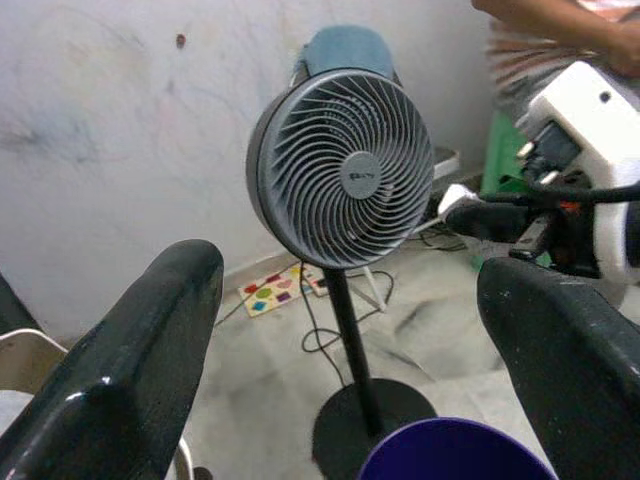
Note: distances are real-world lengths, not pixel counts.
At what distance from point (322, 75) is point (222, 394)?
905mm

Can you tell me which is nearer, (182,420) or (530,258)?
(182,420)

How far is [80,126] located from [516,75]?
45.44 inches

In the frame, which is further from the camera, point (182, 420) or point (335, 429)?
point (335, 429)

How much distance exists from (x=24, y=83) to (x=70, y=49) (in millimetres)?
146

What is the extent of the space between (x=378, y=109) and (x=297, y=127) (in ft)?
0.375

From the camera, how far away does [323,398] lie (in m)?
1.020

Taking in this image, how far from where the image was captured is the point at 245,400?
1.062m

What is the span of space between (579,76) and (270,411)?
39.38 inches

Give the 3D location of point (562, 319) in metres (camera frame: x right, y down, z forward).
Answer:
(0.042, 0.014, 0.071)

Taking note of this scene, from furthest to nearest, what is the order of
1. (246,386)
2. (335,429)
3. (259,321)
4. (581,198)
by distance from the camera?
(259,321), (246,386), (335,429), (581,198)

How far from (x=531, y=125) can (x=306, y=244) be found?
35.0cm

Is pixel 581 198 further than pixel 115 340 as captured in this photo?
Yes

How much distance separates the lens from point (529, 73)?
918mm

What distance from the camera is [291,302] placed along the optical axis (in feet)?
4.509

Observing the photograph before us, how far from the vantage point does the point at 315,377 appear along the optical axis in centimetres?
108.1

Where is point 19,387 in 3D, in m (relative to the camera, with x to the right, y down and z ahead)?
(-0.198, 0.096, 0.267)

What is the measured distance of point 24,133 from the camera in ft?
3.585

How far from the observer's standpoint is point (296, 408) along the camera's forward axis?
39.76 inches

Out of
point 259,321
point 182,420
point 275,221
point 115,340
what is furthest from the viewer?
point 259,321

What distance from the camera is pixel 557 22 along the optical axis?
83.3 cm

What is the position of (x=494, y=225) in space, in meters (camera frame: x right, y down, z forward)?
(0.100, -0.009, 0.236)

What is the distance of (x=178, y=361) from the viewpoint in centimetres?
7.4
